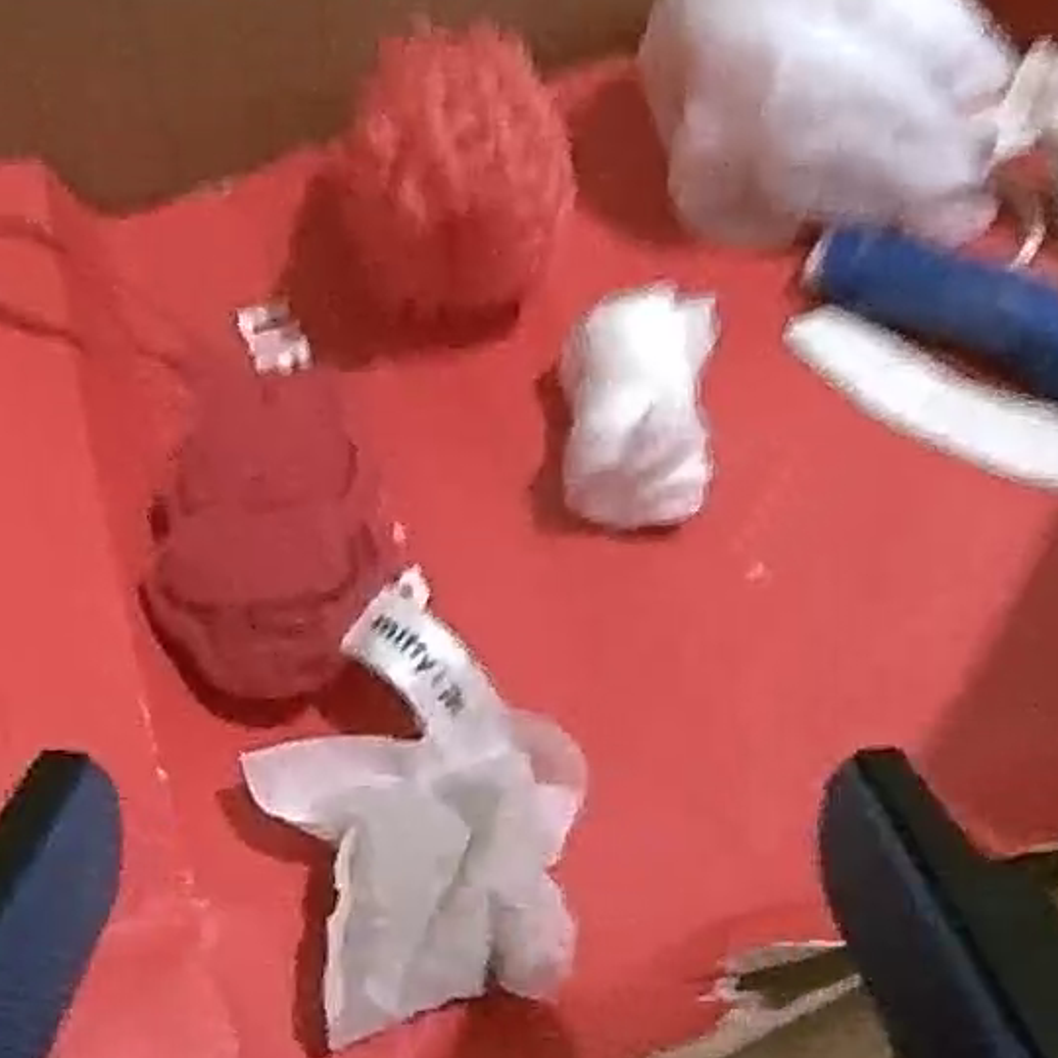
(1) Turn the photo upside down with a half-turn. Is the blue roll at (x=976, y=324) then to the left or right of the small white wad at (x=637, y=412)?
Solution: Left.
(2) Were the wrist camera rolled upside down about its lens axis, would the small white wad at (x=637, y=412) show up to the right or left of the blue roll at (x=976, y=324)?
Solution: Right.
